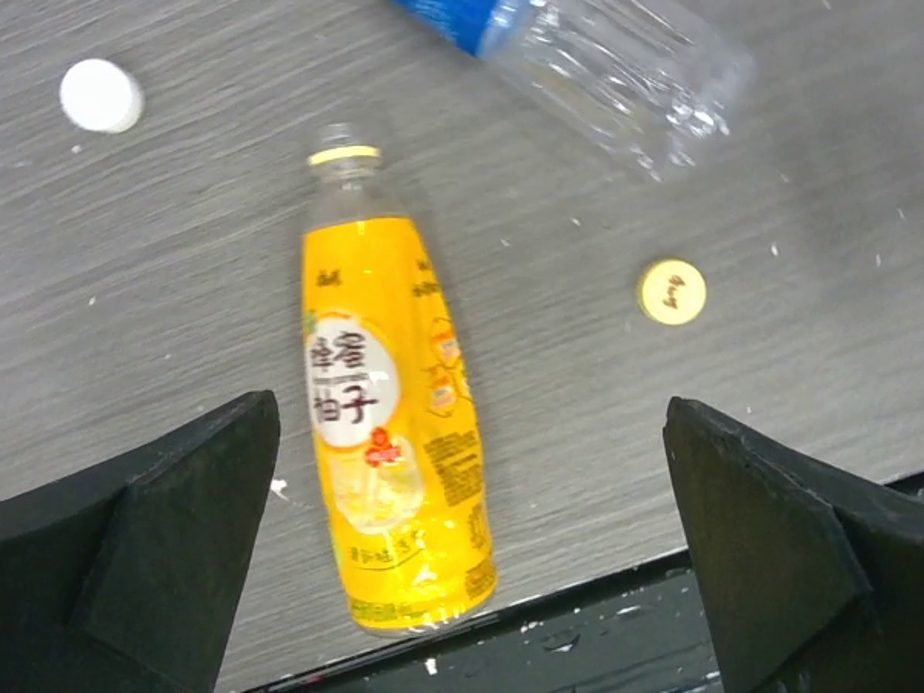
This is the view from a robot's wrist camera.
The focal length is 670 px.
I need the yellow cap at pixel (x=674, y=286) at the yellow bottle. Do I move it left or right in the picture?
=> left
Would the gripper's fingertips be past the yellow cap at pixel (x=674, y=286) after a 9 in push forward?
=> yes
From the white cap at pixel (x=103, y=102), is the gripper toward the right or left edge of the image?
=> right
